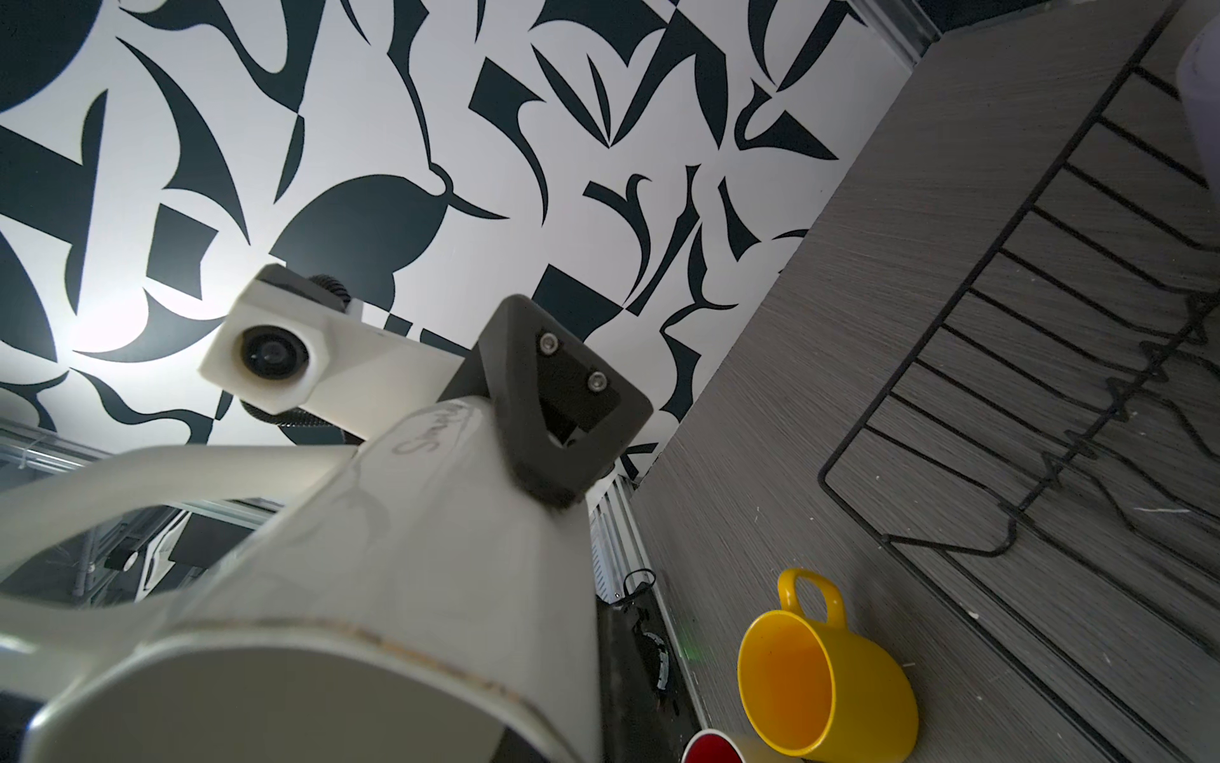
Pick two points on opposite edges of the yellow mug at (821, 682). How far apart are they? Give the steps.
Actual span: about 10.1 cm
Endpoints: (758, 734), (872, 642)
Span in the image = sqrt((872 - 758)^2 + (734 - 642)^2) = 146 px
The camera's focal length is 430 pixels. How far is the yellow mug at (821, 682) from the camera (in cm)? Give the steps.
Depth = focal length * actual span / span in the image = 430 * 10.1 / 146 = 29.7 cm
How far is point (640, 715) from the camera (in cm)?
6.4
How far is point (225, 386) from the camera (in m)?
0.146
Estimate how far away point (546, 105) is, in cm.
51.2
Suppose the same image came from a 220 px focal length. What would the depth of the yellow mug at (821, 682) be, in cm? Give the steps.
Depth = focal length * actual span / span in the image = 220 * 10.1 / 146 = 15.2 cm
